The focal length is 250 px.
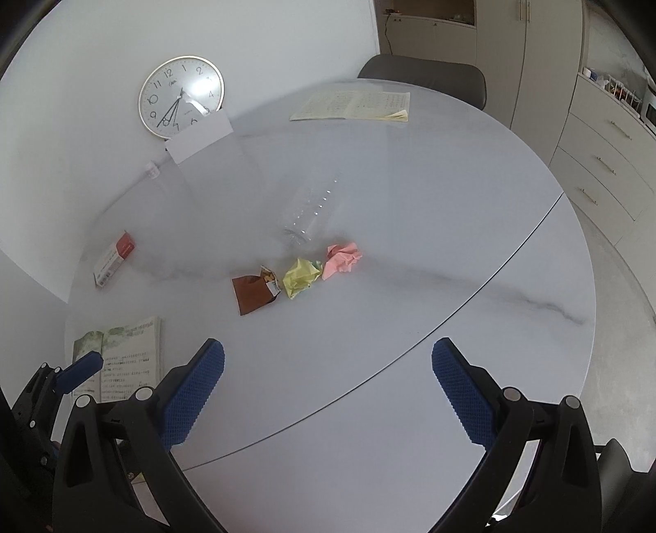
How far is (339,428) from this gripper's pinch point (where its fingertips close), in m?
0.164

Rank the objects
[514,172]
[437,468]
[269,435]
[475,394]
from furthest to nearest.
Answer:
[514,172] > [269,435] > [437,468] > [475,394]

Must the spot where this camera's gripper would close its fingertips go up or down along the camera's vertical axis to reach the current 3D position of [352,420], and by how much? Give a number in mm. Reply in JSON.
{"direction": "down", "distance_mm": 121}

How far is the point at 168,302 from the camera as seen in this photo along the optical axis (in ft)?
1.136

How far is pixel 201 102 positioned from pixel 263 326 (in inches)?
25.41

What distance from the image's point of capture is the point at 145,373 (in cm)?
27.9

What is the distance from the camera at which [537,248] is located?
0.288 meters

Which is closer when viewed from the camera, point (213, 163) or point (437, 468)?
point (437, 468)

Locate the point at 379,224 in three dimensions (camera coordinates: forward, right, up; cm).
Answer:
(35.5, 7.4, 6.6)

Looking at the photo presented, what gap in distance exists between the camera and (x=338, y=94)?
644 millimetres

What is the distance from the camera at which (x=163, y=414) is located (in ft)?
0.191

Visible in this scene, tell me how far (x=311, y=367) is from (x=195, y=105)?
0.719 meters

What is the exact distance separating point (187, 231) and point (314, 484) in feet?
1.480

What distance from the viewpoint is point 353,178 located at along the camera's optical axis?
41.6 cm

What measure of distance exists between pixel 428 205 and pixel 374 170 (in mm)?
119

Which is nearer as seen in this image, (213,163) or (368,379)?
(368,379)

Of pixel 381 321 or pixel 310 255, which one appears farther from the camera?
pixel 310 255

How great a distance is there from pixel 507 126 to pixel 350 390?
6.978ft

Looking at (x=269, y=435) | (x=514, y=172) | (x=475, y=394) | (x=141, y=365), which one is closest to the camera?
(x=475, y=394)

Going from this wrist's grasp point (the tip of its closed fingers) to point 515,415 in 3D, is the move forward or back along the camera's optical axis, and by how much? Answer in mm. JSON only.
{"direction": "back", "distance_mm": 77}

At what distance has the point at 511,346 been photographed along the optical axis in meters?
0.234

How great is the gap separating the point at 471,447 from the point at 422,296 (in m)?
0.192

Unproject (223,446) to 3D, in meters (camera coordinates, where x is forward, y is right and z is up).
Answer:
(0.228, -0.124, -0.210)

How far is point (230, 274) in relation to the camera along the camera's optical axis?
1.160 ft

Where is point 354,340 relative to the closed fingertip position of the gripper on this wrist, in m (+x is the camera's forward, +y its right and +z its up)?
(0.147, 0.029, -0.043)

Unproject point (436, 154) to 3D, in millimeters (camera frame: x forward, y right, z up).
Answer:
(423, 212, 225)

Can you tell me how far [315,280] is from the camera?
12.77 inches
